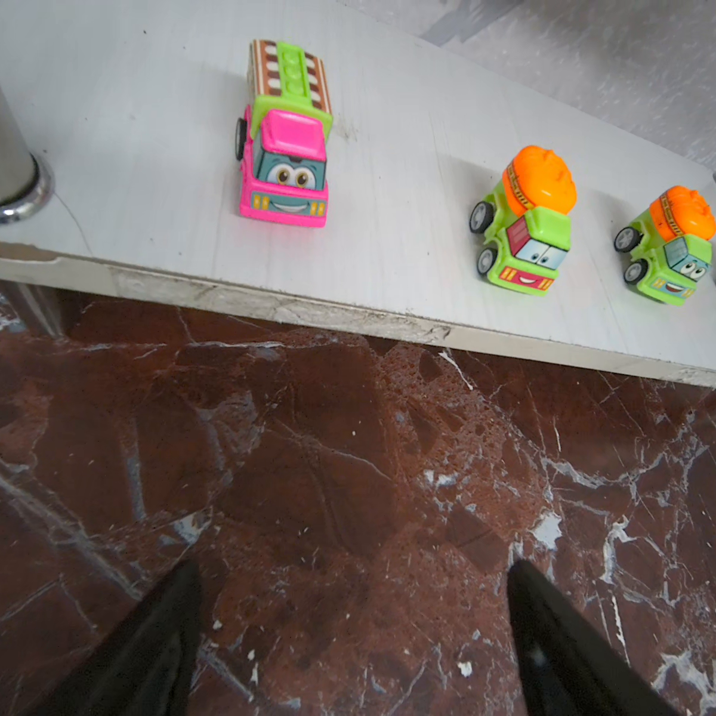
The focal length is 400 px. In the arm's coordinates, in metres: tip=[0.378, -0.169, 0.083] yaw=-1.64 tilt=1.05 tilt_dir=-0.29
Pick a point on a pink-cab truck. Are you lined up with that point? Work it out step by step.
Pink-cab truck: pixel (287, 120)
Where the gripper would land if lowered vertically: (285, 599)
Offset right in the picture ≈ -0.032 m
Offset up in the picture ≈ 0.117 m
Picture right, in the arm's axes = (cos(yaw), sin(yaw)) = (cos(-1.64), sin(-1.64)) = (-0.069, -0.998)
Picture up, in the arm's axes = (-sin(yaw), cos(yaw)) = (0.998, -0.069)
Move = offset right × picture right + offset up × picture up = -0.032 × (-0.069, -0.998) + 0.117 × (0.998, -0.069) = (0.119, 0.024) m
New position = tip + move = (0.378, -0.169) + (0.119, 0.024) = (0.497, -0.145) m
Length of the move = √(0.119² + 0.024²) = 0.121 m
Lined up (within 0.02 m)? 0.121 ≥ 0.02, so no
